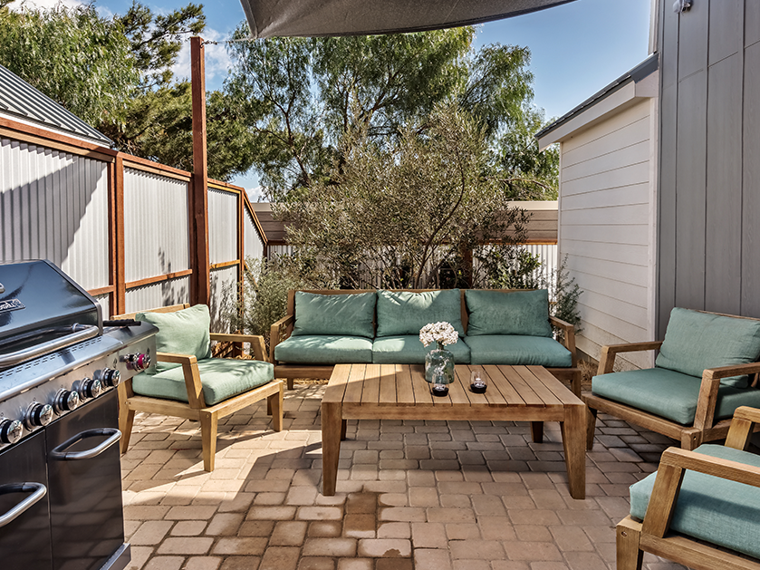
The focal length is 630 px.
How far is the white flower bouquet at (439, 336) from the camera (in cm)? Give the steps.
Edges: (419, 335), (458, 335)
True size ≈ 25.0 cm
Apparent size = 458 - 419 = 39 px
Depth = focal length × true size / apparent size = 630 × 25.0 / 39 = 403.8 cm
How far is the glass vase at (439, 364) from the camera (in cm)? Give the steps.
Edges: (440, 348), (440, 383)
True size ≈ 21.2 cm
Apparent size = 383 - 348 = 35 px
Depth = focal length × true size / apparent size = 630 × 21.2 / 35 = 381.6 cm
